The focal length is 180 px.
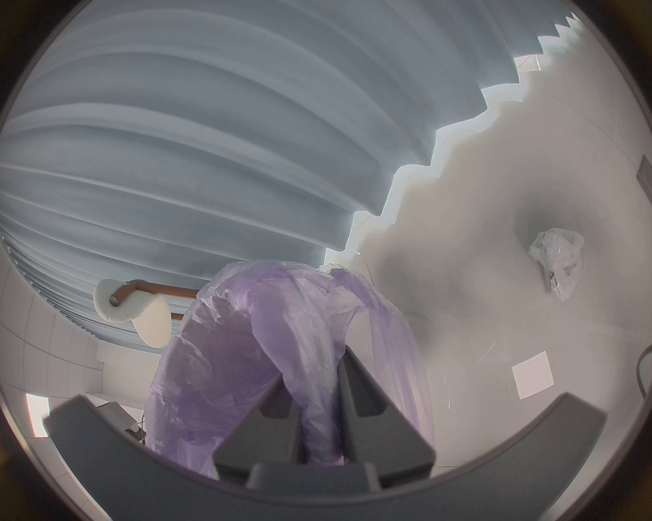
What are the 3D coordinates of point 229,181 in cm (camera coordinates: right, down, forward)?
(-25.5, -21.4, 40.9)

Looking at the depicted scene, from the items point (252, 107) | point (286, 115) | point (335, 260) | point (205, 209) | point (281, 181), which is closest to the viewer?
point (252, 107)

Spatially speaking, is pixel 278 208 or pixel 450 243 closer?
pixel 450 243

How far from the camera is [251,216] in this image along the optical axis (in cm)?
46.3

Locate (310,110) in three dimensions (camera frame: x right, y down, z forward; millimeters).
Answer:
(-34, -361, 339)

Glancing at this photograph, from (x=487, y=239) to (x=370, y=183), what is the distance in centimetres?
34.3

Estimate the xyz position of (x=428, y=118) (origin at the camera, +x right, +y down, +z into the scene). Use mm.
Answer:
(290, -402, 360)

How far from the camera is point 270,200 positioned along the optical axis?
48.0 cm

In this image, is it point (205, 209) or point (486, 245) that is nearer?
point (486, 245)

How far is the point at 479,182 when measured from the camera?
0.31 meters

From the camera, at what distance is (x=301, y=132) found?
0.35m

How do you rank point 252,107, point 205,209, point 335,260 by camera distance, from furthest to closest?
point 335,260
point 205,209
point 252,107

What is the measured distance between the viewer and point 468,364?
26.9 cm

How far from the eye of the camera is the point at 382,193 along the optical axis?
51.9 centimetres

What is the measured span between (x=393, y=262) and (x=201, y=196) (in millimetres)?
564

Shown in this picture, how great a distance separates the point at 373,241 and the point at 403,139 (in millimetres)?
323

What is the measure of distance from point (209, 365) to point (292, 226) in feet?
1.46

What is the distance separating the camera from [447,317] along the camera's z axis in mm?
338

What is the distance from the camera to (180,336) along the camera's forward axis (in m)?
0.14

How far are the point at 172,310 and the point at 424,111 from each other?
1109mm

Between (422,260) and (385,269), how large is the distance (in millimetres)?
120

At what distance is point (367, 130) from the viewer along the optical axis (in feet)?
1.23
